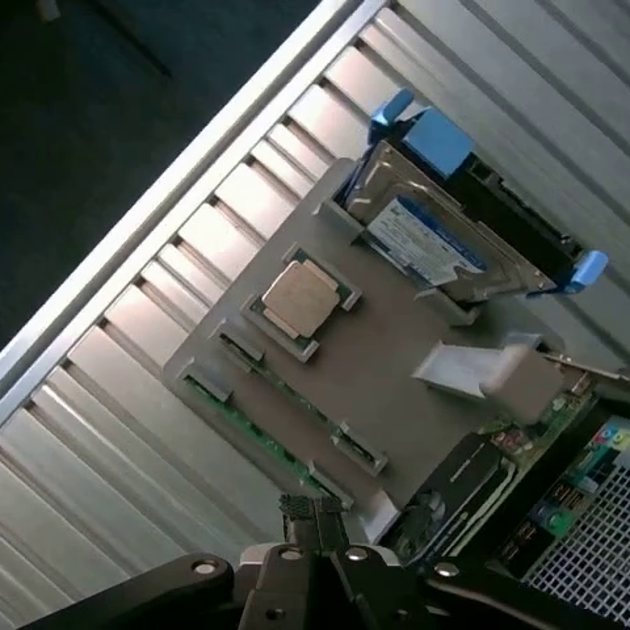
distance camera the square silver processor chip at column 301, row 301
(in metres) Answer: 0.356 metres
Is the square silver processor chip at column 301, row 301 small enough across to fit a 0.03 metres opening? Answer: No
